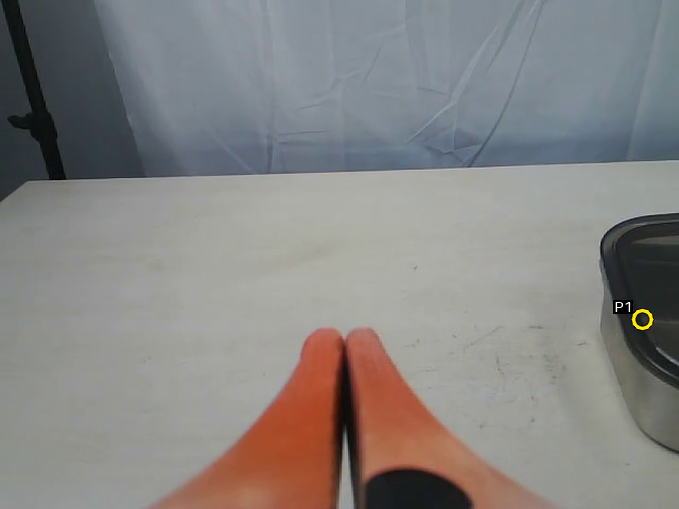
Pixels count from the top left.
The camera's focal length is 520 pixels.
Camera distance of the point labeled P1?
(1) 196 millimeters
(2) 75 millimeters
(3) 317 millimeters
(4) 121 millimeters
(3)
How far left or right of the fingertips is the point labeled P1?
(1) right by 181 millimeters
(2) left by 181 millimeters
(1)
